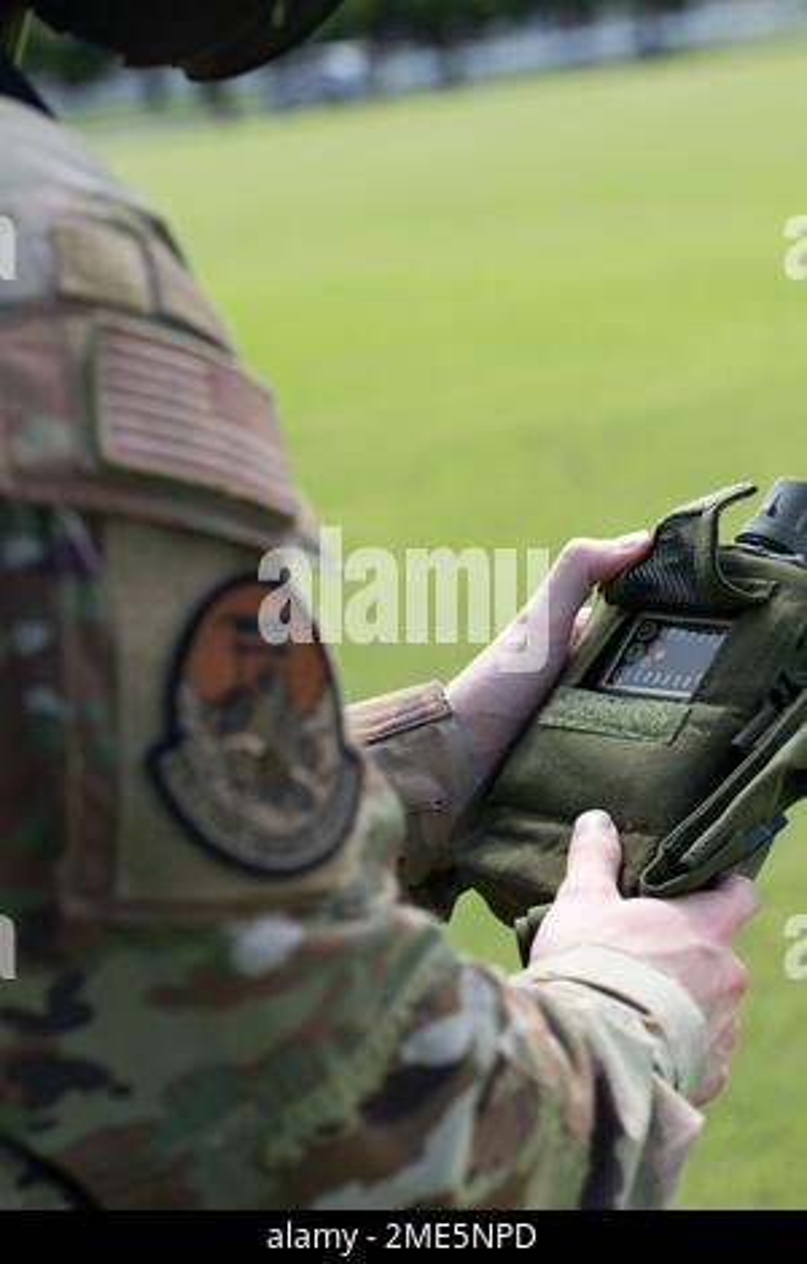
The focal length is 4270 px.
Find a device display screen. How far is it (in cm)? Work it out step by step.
Position in the image: (665, 657)
Edges: (601, 681), (727, 630)
Apparent span = √((727 − 601)² + (681 − 630)²) = 136 px
Real span ≈ 6.0 cm
Distance from the camera = focal length × real span ÷ apparent span = 4270 × 6.0 ÷ 136 = 188.4 cm
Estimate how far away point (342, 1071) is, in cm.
147.5
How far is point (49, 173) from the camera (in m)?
1.469
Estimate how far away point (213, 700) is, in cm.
143.5
